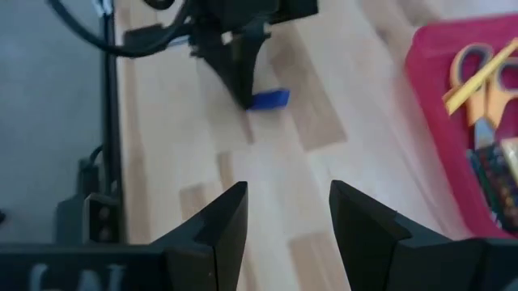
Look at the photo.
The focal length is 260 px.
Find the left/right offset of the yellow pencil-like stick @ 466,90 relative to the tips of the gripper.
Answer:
19.7 centimetres to the right.
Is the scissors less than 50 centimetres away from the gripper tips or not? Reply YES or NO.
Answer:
YES.
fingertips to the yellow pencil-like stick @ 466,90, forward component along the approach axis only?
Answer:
16.8 centimetres.
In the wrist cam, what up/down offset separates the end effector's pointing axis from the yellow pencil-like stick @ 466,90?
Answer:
1.8 centimetres up.
